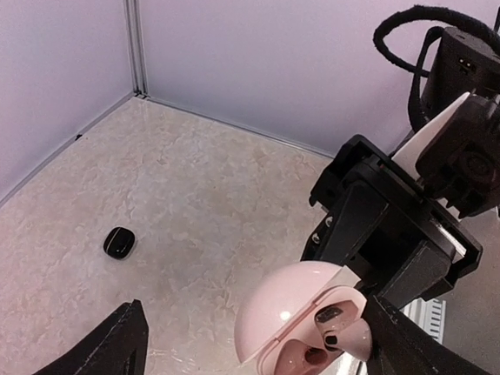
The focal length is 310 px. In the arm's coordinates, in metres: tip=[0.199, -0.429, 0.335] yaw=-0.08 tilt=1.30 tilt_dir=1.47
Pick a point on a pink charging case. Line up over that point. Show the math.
Pink charging case: pixel (284, 312)
Where the gripper would land: (252, 318)
Gap right in the picture ≈ 0.009 m
Gap up in the picture ≈ -0.002 m
Picture right, in the arm's axes = (cos(yaw), sin(yaw)) = (cos(-0.08), sin(-0.08)) = (0.997, -0.080)
Picture up, in the arm's axes = (-sin(yaw), cos(yaw)) = (0.080, 0.997)
Move = gap right × picture right + gap up × picture up = 0.009 × (0.997, -0.080) + (-0.002) × (0.080, 0.997) = (0.009, -0.003) m
New position = tip + move = (0.199, -0.429) + (0.009, -0.003) = (0.208, -0.432) m
Distance to move = √(0.009² + (-0.003)²) = 0.009 m
Lined up to begin with (within 0.02 m)? 0.009 < 0.02, so yes
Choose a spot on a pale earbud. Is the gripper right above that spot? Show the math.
Pale earbud: pixel (338, 326)
Where the gripper would land: (252, 318)
Gap right in the picture ≈ 0.032 m
Gap up in the picture ≈ -0.002 m
Picture right, in the arm's axes = (cos(yaw), sin(yaw)) = (cos(-0.08), sin(-0.08)) = (0.997, -0.080)
Picture up, in the arm's axes = (-sin(yaw), cos(yaw)) = (0.080, 0.997)
Move = gap right × picture right + gap up × picture up = 0.032 × (0.997, -0.080) + (-0.002) × (0.080, 0.997) = (0.032, -0.005) m
New position = tip + move = (0.199, -0.429) + (0.032, -0.005) = (0.231, -0.434) m
Distance to move = √(0.032² + (-0.005)²) = 0.032 m
Lined up (within 0.02 m)? 0.032 ≥ 0.02, so no
